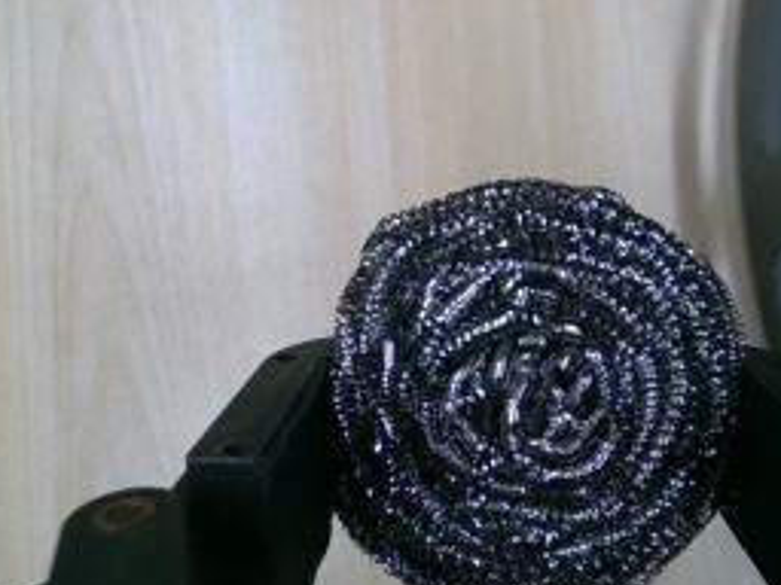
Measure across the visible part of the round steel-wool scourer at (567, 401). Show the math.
Real size ≈ 4.5 cm
Endpoints: (333, 368), (729, 425)
Apparent size = √((729 − 333)² + (425 − 368)²) = 400 px
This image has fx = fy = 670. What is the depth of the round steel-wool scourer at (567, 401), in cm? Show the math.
Distance = focal length × real size / apparent size = 670 × 4.5 / 400 = 7.5 cm
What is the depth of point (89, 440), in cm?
17.3
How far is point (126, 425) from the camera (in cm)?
17.3
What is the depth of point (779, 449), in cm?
7.5
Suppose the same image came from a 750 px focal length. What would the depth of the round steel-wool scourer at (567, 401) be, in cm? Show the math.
Distance = focal length × real size / apparent size = 750 × 4.5 / 400 = 8.4 cm
